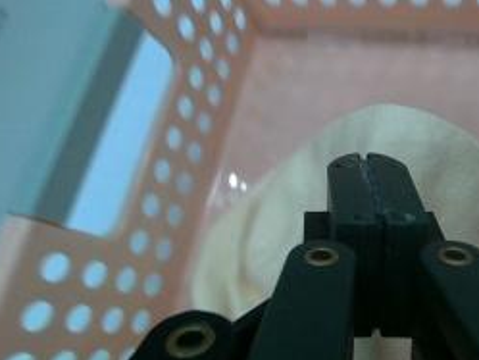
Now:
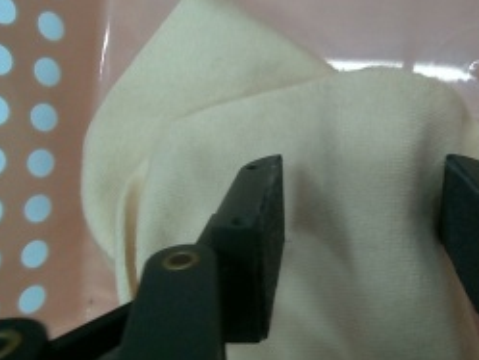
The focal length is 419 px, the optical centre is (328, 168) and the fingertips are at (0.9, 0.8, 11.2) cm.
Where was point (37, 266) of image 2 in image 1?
[139, 332]
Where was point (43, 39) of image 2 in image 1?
[189, 161]
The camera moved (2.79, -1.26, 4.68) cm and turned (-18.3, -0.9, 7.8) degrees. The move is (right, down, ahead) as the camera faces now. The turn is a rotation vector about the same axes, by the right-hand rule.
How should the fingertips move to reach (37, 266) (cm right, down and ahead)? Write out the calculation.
Same point in image 1: (139, 332)
Lens distortion: small
With the camera's turn undone = (139, 332) rotated by (18.3, 0.9, -7.8) degrees = (174, 212)
Disparity in x = 174 − 37 = 137 px
Pixels from centre = 174 − 328 = -154 px
Depth = (focal length × move right − pixels from centre × move ahead) ÷ disparity = (419 × 2.79 − (-154) × 4.68) ÷ 137 = (1169.01 − (-720.72)) ÷ 137 = 1889.73 ÷ 137 = 13.8 cm
Right of the camera = (x − centre x) × depth ÷ focal length = (37 − 328) × 13.8 ÷ 419 = -9.6 cm
Down from the camera = (y − centre y) × depth ÷ focal length = (266 − 168) × 13.8 ÷ 419 = 3.2 cm
Offset = (right, down, depth) − fingertips = (-9.6, 3.2, 13.8) − (0.9, 0.8, 11.2) = (-10.5, 2.4, 2.6) cm
Would closing now pinch that exact spot? no
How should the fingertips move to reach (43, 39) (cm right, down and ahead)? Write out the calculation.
Same point in image 1: (189, 161)
Lens distortion: small
With the camera's turn undone = (189, 161) rotated by (18.3, 0.9, -7.8) degrees = (180, 43)
Disparity in x = 180 − 43 = 137 px
Pixels from centre = 180 − 328 = -148 px
Depth = (focal length × move right − pixels from centre × move ahead) ÷ disparity = (419 × 2.79 − (-148) × 4.68) ÷ 137 = (1169.01 − (-692.64)) ÷ 137 = 1861.65 ÷ 137 = 13.6 cm
Right of the camera = (x − centre x) × depth ÷ focal length = (43 − 328) × 13.6 ÷ 419 = -9.3 cm
Down from the camera = (y − centre y) × depth ÷ focal length = (39 − 168) × 13.6 ÷ 419 = -4.2 cm
Offset = (right, down, depth) − fingertips = (-9.3, -4.2, 13.6) − (0.9, 0.8, 11.2) = (-10.2, -5.0, 2.4) cm
Would closing now pinch that exact spot? no
